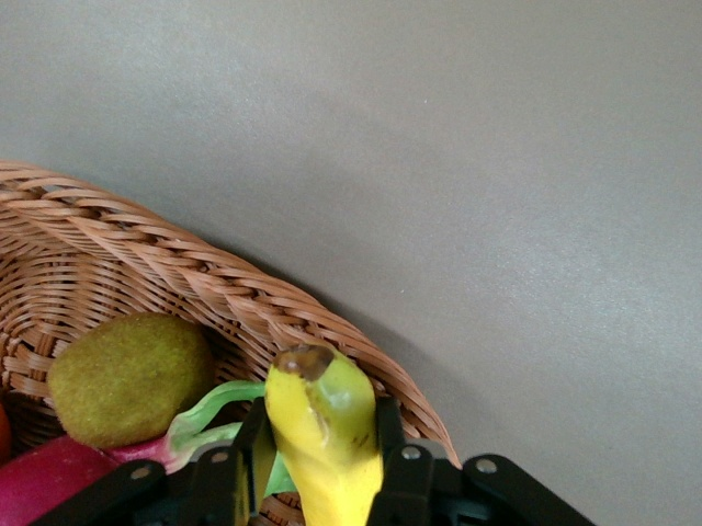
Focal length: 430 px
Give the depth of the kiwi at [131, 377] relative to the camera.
18.4 cm
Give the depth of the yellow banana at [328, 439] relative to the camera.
13.2 cm
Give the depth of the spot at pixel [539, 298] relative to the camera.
21.5 cm
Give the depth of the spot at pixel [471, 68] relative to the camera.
20.9 cm
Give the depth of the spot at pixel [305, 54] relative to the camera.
21.8 cm
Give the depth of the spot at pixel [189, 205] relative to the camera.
23.3 cm
